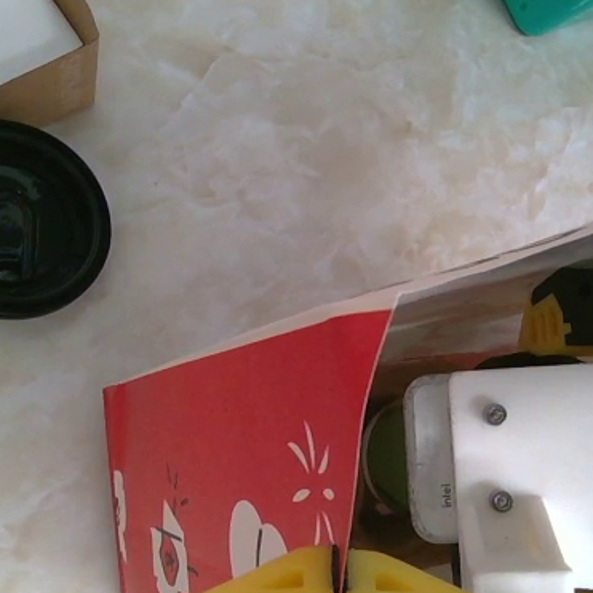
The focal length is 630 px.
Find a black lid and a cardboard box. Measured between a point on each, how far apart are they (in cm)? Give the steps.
Black lid: pixel (3, 211), depth ≈ 30.0 cm
Cardboard box: pixel (53, 91), depth ≈ 30.9 cm
Offset across the image ≈ 6.5 cm
Depth offset = 30.9 - 30.0 = 0.9 cm
Distance = sqrt(offset across the image^2 + depth offset^2) = sqrt(6.5^2 + 0.9^2) = 6.6 cm
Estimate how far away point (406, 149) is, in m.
0.430
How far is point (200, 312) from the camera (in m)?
0.354
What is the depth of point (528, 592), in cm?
12.8
